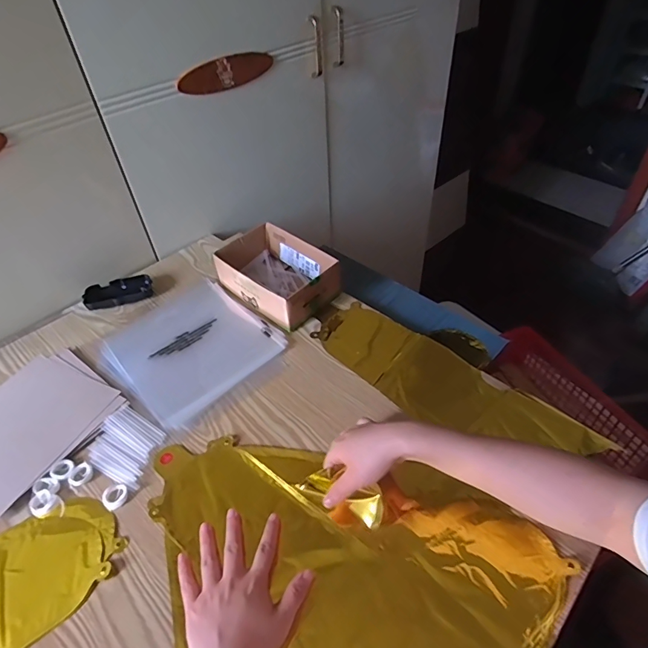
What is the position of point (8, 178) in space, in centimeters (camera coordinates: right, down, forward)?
(-46.3, -21.4, 63.9)

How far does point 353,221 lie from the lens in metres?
1.551

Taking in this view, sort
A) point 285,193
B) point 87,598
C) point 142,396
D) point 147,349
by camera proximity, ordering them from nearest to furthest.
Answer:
point 87,598 → point 142,396 → point 147,349 → point 285,193

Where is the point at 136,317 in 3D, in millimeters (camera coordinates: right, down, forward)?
(-316, -11, 735)

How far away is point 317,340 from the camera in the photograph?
0.683 meters

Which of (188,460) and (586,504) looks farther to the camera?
(188,460)

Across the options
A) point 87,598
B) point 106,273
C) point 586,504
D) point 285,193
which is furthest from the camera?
point 285,193

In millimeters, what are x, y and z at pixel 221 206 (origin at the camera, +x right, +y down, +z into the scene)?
(-251, -288, 1066)

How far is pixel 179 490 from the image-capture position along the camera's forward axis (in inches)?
20.21

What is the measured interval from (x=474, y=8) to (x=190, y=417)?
1.980 metres

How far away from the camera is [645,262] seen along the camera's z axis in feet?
6.273

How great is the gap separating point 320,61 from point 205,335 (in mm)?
609

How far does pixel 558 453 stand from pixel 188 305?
0.581 meters

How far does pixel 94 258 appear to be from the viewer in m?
0.777

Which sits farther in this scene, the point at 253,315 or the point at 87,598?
the point at 253,315

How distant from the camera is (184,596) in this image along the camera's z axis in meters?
0.430

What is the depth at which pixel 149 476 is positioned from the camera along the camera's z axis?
52.8cm

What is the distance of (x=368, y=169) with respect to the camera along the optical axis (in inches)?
56.80

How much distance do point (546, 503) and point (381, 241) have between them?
51.36 inches

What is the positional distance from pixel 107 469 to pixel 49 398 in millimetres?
160

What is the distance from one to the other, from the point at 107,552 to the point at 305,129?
0.891 m

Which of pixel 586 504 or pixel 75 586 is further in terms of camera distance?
pixel 75 586

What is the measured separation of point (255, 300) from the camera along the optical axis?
0.711 metres
